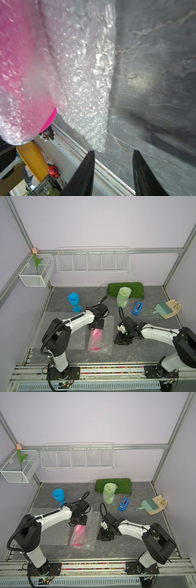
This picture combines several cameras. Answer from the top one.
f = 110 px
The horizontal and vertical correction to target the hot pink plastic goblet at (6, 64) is 0.085 m left and 0.069 m up.
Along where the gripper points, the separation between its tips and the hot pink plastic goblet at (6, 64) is 0.024 m.
